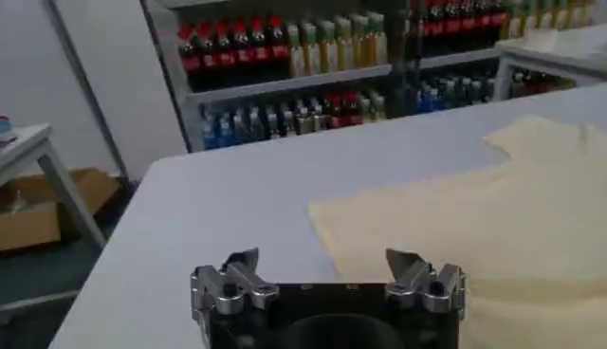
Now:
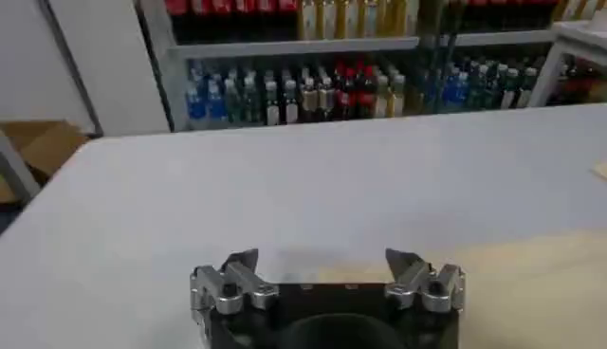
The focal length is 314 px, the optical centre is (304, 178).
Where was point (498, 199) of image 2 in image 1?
[422, 163]
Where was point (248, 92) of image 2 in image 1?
[253, 125]
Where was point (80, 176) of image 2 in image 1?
[157, 180]
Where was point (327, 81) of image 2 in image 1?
[319, 108]
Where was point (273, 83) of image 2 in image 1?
[274, 115]
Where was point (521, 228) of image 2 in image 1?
[432, 175]
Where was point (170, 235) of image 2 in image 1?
[221, 201]
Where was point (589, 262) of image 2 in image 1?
[466, 187]
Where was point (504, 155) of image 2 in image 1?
[431, 138]
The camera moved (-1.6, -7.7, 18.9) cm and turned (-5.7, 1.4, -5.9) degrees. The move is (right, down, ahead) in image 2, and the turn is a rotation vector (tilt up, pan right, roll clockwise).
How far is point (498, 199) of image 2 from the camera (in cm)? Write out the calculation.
Match in image 1: (422, 163)
Lens distortion: small
With the camera's turn undone = (422, 163) rotated by (5.7, -1.4, 5.9) degrees = (417, 144)
Shift in x = 417 - 498 = -81 px
Pixels from centre = 417 - 304 = 113 px
Depth = (focal length × move right - pixels from centre × move ahead) / shift = (314 × (-1.6) - 113 × 18.9) / (-81) = (-502.4 - 2135.7) / (-81) = -2638.1 / (-81) = 32.6 cm
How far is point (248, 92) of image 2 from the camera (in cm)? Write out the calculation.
Match in image 1: (253, 125)
Lens distortion: small
With the camera's turn undone = (253, 125) rotated by (5.7, -1.4, 5.9) degrees = (251, 86)
Shift in y = 86 - 92 = -6 px, too small to triangulate
Estimated depth ≈ 116.9 cm
